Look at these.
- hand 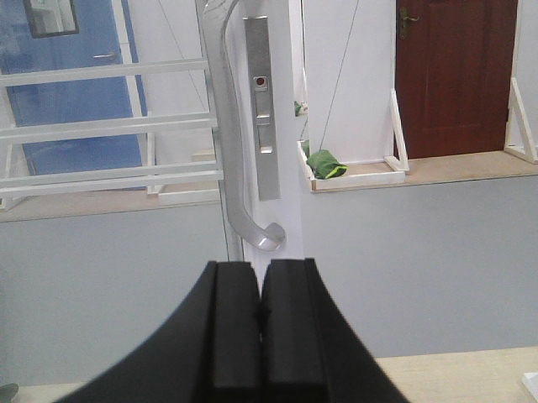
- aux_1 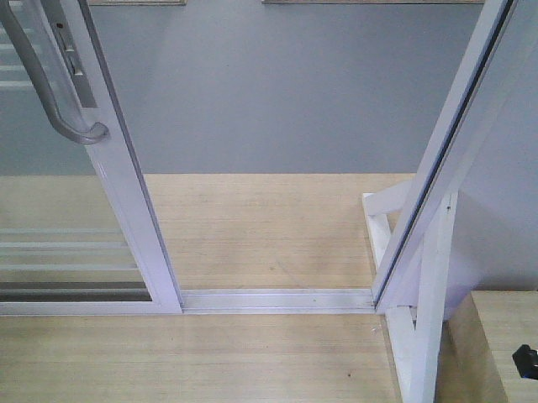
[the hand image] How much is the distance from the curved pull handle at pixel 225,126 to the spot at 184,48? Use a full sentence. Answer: Going straight from the curved pull handle at pixel 225,126 to the spot at 184,48 covers 10.6 cm.
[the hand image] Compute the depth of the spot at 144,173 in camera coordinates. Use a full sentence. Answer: The depth of the spot at 144,173 is 52.9 cm.
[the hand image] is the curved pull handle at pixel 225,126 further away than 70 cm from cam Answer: No.
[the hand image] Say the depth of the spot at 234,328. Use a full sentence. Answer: The estimated depth of the spot at 234,328 from the camera is 8.9 cm.
